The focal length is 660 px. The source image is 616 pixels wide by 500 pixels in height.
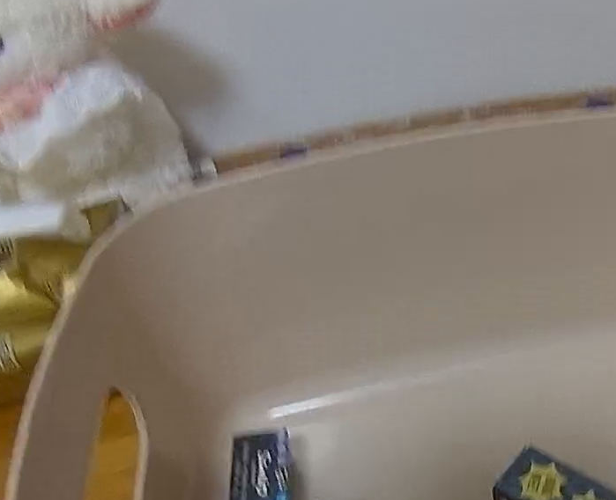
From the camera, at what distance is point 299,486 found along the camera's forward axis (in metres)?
0.262

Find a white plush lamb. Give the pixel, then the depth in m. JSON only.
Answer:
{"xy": [46, 69], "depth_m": 0.368}

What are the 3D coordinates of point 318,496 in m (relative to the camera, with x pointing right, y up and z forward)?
(0.004, -0.100, 0.256)

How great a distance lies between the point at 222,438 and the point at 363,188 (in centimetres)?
12.2

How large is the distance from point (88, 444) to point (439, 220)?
152 millimetres

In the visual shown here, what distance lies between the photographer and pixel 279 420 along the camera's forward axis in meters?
0.287

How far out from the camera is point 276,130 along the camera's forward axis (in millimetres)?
526

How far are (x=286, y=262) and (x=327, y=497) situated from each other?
0.097 meters

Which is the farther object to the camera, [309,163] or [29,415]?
[309,163]

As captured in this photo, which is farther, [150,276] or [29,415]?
[150,276]

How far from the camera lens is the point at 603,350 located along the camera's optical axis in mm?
281

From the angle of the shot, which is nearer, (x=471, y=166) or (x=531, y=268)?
(x=471, y=166)

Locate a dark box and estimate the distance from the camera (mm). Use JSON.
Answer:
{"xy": [262, 474], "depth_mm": 245}

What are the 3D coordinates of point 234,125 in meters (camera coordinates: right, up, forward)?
(-0.058, 0.100, 0.520)

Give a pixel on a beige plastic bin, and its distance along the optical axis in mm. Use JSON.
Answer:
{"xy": [442, 209], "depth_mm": 250}

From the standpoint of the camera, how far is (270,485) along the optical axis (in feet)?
0.788

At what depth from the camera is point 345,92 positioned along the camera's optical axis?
0.512 m

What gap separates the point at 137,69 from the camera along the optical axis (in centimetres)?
48.6

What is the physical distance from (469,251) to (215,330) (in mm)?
107

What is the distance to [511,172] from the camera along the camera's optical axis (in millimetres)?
243
